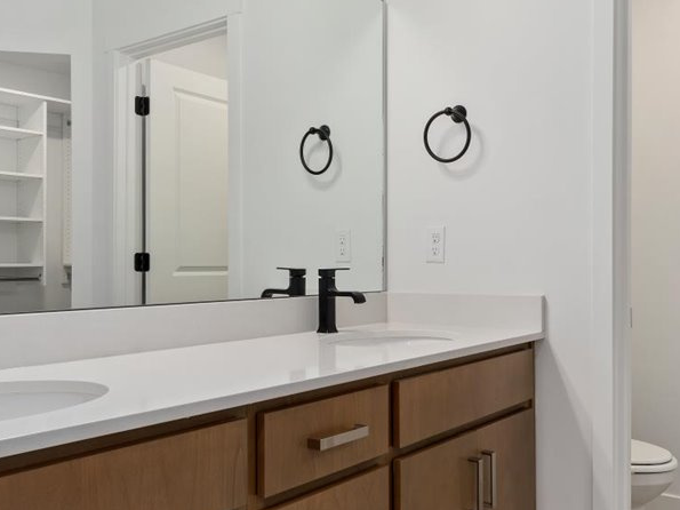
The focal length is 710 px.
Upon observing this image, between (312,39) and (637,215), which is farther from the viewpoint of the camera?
(637,215)

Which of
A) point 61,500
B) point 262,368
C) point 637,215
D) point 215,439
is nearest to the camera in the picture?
point 61,500

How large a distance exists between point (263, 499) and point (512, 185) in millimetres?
1228

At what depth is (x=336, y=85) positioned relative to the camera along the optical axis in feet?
7.39

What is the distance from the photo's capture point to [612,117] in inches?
72.8

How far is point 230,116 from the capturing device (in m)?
1.97

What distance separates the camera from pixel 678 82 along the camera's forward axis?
114 inches

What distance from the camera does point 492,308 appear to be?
6.86ft

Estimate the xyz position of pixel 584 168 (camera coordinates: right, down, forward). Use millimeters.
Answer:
(679, -239, 1918)

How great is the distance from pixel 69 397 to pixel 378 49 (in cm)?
153

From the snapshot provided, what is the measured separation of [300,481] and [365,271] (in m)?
1.11

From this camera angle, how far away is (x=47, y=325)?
5.00 feet

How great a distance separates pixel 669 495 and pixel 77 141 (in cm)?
265

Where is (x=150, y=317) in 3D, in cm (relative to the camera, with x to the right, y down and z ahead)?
(-44, 15, 172)

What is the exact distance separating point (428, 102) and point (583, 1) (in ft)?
1.85

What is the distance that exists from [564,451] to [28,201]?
4.90ft

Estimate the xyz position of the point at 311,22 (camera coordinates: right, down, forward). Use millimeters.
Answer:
(-81, -704, 2169)

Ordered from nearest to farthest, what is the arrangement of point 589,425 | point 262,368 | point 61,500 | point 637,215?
point 61,500 < point 262,368 < point 589,425 < point 637,215

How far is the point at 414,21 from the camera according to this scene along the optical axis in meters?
2.30

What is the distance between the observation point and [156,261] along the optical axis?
1772 millimetres

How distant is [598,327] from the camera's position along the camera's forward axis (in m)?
1.89

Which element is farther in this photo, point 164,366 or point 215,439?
point 164,366

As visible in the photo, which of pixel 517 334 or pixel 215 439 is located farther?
pixel 517 334
